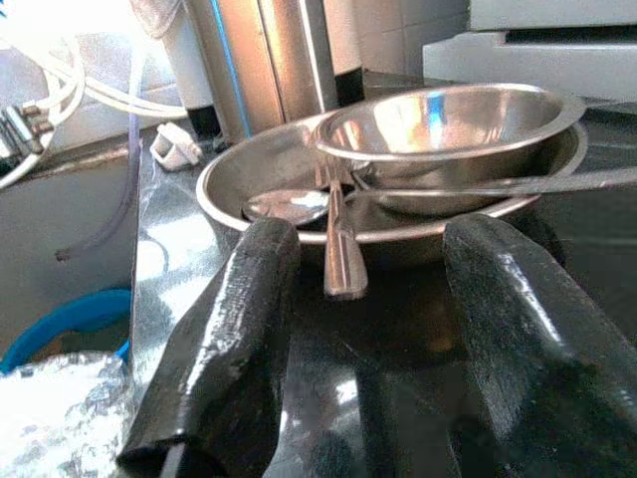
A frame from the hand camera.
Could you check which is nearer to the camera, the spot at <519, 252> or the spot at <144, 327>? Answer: the spot at <519, 252>
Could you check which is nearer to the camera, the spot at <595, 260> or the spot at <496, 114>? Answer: the spot at <595, 260>
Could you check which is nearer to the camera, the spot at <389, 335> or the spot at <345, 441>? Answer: the spot at <345, 441>
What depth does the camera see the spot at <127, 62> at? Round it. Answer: 18 in
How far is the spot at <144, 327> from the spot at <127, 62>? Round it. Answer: 16 in
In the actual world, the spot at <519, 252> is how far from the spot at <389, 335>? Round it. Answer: 3 in
